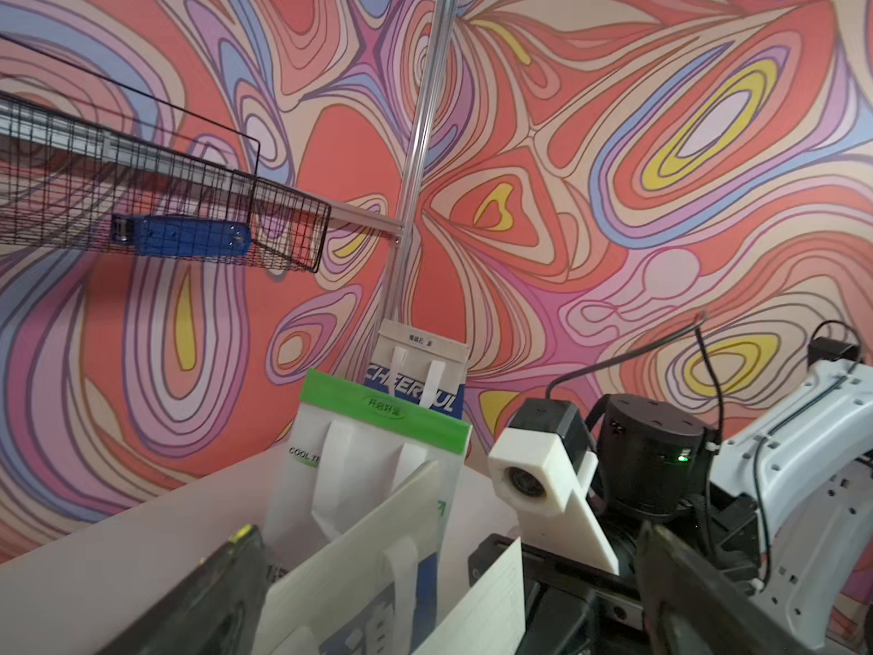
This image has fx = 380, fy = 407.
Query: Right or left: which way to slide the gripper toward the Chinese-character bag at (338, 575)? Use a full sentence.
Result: Compared with the jaws, the Chinese-character bag at (338, 575) is off to the left.
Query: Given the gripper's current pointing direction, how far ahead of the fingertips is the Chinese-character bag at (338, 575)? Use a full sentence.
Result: The forward offset of the Chinese-character bag at (338, 575) from the gripper's fingertips along the gripper's pointing direction is 79mm.
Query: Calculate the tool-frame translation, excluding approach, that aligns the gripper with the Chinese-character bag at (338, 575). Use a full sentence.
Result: The in-plane displacement from the gripper axis to the Chinese-character bag at (338, 575) amounts to 66mm to the left and 136mm down.
